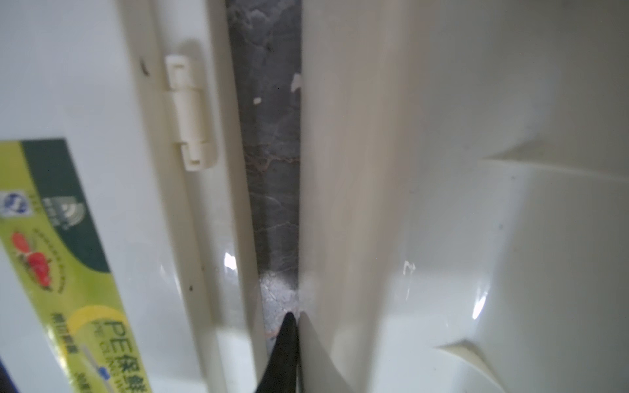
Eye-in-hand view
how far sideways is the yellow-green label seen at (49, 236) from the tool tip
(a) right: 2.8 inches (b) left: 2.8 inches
b
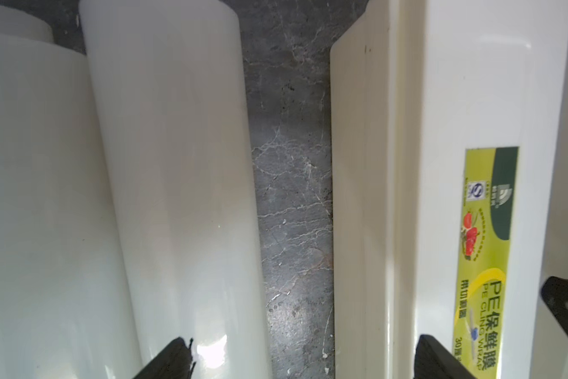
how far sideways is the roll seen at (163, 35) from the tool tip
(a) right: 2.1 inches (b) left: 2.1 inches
b
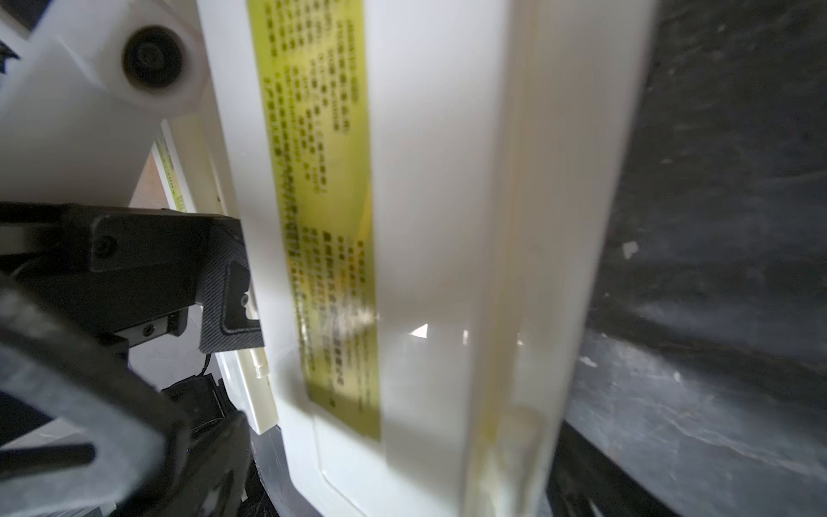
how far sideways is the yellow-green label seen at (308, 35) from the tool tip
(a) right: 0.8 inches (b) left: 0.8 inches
b
